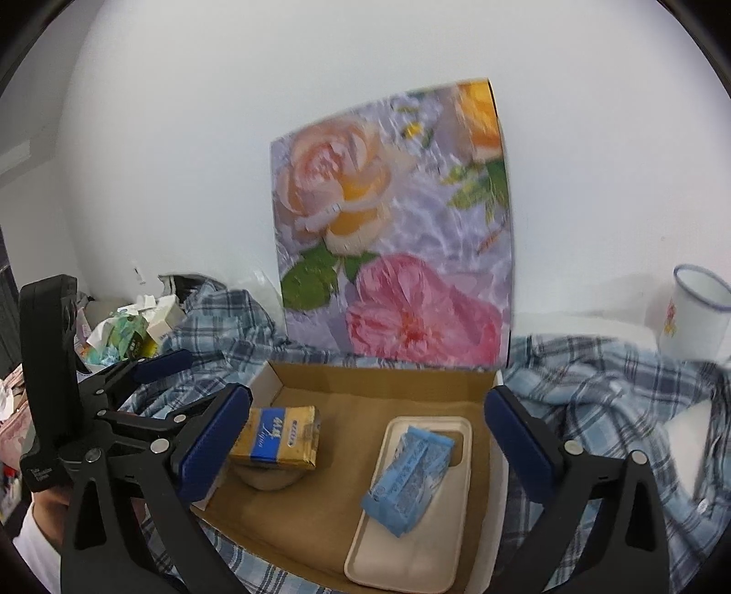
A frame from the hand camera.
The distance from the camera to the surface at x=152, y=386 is 12.4 inches.
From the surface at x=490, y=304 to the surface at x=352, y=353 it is 7.0 inches.
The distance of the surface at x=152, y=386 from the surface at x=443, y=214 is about 17.5 inches.
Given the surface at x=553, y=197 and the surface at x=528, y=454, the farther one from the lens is the surface at x=553, y=197.
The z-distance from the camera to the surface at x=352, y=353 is 13.6 inches.
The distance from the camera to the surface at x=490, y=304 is 9.8 inches.
